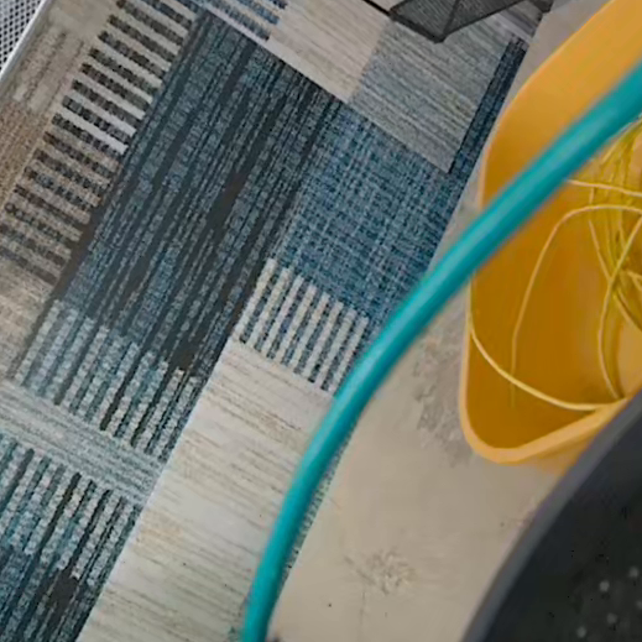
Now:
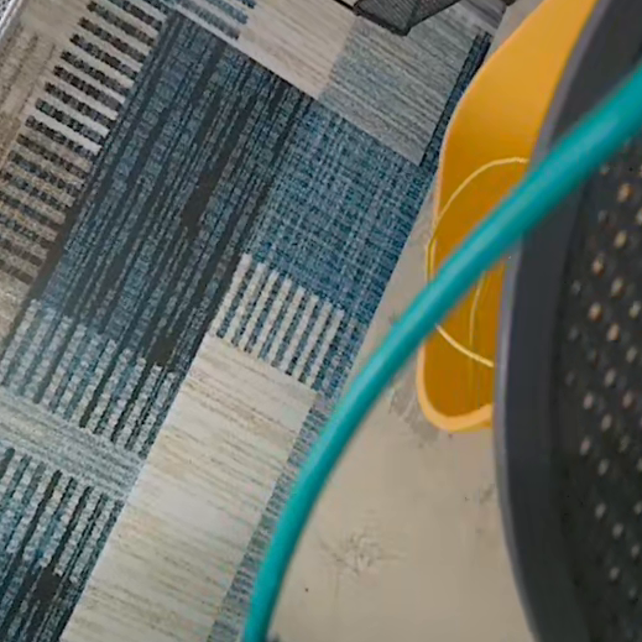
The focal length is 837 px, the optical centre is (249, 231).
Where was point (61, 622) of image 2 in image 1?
[77, 625]
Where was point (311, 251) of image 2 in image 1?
[336, 257]
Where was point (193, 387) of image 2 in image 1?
[215, 392]
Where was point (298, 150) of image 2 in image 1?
[326, 154]
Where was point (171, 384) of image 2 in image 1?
[192, 388]
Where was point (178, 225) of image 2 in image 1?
[203, 228]
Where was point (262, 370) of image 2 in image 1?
[285, 376]
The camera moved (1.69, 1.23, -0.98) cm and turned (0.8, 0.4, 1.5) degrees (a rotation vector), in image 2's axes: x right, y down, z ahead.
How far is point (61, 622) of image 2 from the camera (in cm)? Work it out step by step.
Same point in image 1: (77, 625)
Lens distortion: small, but non-square pixels can throw off triangulation
Depth ≈ 66.3 cm
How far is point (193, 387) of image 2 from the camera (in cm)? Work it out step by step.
Same point in image 1: (215, 392)
Lens distortion: small, but non-square pixels can throw off triangulation
Depth ≈ 69.7 cm
